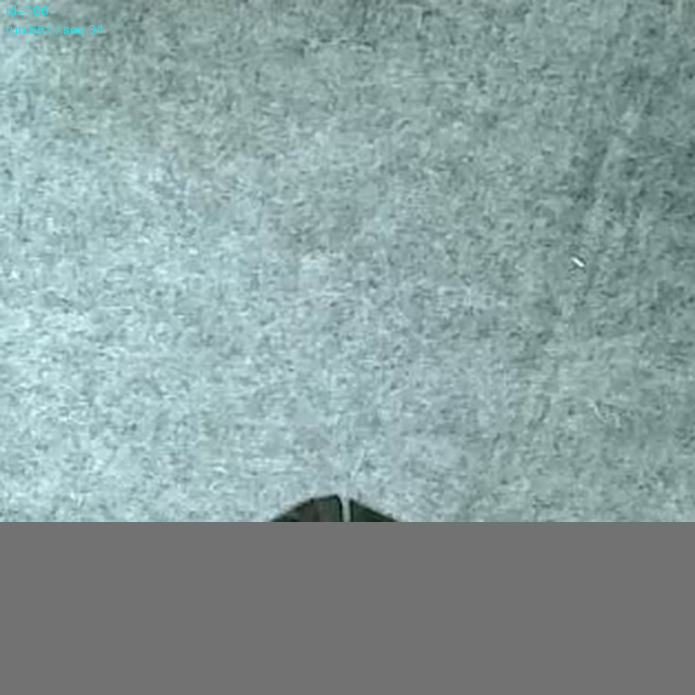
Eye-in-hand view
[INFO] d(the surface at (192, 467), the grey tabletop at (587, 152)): 0.13 meters
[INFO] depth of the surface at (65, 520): 0.28 meters
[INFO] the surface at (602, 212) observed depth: 0.25 meters
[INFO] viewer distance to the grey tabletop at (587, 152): 0.25 meters
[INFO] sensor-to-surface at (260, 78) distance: 0.26 meters
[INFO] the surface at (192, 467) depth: 0.27 meters
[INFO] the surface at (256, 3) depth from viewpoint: 0.26 meters
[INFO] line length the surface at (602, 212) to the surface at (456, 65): 0.05 meters
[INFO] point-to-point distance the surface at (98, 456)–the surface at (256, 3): 0.13 meters
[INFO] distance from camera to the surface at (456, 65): 0.25 meters
